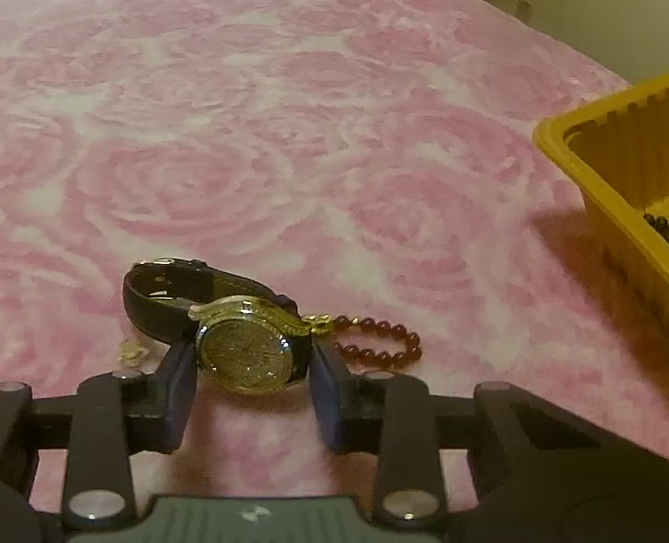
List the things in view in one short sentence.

A watch with a dark strap, a beaded bracelet, a small pale object and a yellow bin are on a pink floral cloth, with a black gripper in front.

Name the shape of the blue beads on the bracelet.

Round, but they're dark red, not blue.

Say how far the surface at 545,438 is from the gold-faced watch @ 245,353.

89 mm.

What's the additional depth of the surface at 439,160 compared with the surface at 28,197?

70 mm.

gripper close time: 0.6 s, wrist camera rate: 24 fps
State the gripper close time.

0.6 s

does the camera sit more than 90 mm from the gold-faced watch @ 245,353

Yes.

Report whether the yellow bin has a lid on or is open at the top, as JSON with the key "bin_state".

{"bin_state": "open"}

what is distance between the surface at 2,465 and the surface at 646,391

217 mm.

